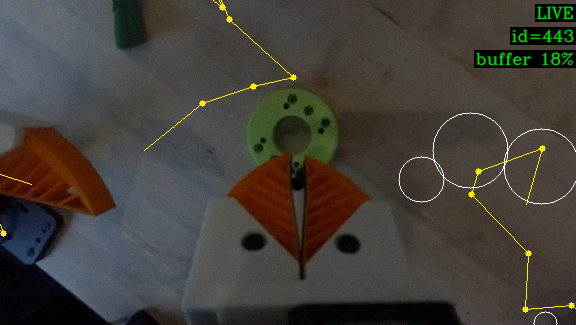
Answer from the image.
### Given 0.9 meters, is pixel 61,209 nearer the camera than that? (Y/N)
Y

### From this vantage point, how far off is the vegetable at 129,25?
0.333 meters

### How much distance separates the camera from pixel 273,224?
0.128 meters

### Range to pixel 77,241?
0.381 meters

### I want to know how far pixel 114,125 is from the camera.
0.361 meters

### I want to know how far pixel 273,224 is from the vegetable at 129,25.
0.305 meters

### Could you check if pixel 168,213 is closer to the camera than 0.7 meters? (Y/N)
Y

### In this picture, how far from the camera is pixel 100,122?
0.362 meters

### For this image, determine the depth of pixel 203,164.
0.352 meters

